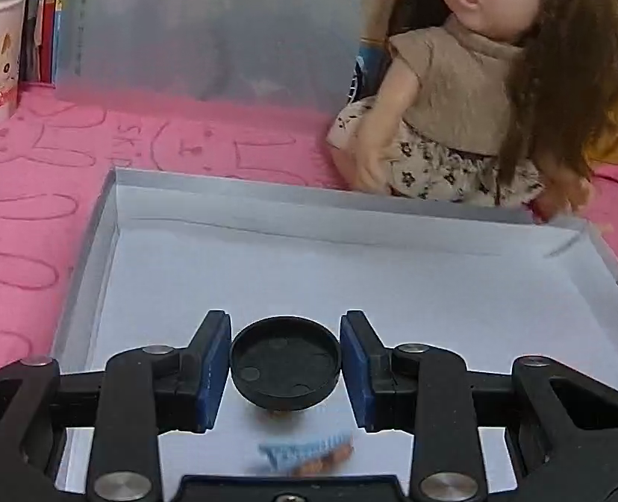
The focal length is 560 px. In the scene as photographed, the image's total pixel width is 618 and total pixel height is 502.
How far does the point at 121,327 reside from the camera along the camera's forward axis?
0.24 metres

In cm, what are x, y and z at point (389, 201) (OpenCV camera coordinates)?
(4.6, -2.8, 31.5)

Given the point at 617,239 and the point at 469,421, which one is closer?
the point at 469,421

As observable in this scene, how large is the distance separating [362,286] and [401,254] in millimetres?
40

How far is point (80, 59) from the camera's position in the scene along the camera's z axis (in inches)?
14.66

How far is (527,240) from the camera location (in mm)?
339

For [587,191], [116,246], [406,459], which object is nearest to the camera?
[406,459]

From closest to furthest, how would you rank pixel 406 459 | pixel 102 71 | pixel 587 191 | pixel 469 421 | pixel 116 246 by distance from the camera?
pixel 469 421
pixel 406 459
pixel 116 246
pixel 587 191
pixel 102 71

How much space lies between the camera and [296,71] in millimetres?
414

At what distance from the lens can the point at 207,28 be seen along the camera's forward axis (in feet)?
1.27

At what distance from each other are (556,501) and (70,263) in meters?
0.26

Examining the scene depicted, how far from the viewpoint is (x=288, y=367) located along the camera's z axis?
0.16m

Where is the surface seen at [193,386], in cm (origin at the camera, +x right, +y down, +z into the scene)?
(-2.1, 2.5, 9.9)

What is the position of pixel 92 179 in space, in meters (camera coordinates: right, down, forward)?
(-0.132, -0.042, 0.321)

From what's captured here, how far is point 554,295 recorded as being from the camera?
12.80 inches

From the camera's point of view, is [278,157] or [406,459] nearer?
[406,459]

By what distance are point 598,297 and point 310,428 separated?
0.21 metres

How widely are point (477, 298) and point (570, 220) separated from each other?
0.315ft

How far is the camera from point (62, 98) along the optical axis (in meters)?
0.38

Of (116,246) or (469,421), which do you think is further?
(116,246)

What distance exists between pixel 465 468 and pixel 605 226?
0.42 metres

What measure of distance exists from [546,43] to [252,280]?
23.2 centimetres

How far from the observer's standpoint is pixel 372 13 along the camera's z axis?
1.293 ft
